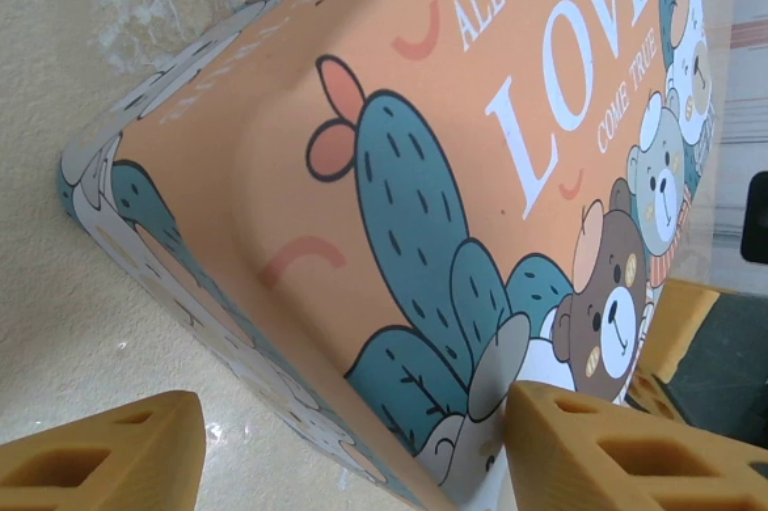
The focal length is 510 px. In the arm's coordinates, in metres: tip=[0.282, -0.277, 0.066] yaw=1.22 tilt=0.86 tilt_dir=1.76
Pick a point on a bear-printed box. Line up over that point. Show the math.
Bear-printed box: pixel (405, 186)
Going straight down, the gripper lands at: (347, 408)
Error right in the picture ≈ -0.012 m, ignoring height (the point only appears right of the landing spot because of the viewpoint)
Error up in the picture ≈ 0.040 m
Picture right, in the arm's axes = (cos(yaw), sin(yaw)) = (cos(1.22), sin(1.22)) = (0.344, 0.939)
Picture up, in the arm's axes = (-sin(yaw), cos(yaw)) = (-0.939, 0.344)
Move = error right × picture right + error up × picture up = -0.012 × (0.344, 0.939) + 0.040 × (-0.939, 0.344) = (-0.042, 0.002) m
Goal = tip + move = (0.282, -0.277) + (-0.042, 0.002) = (0.240, -0.275) m
Length of the move = √((-0.042)² + 0.002²) = 0.042 m
Lined up to begin with (within 0.02 m)? 0.042 ≥ 0.02, so no
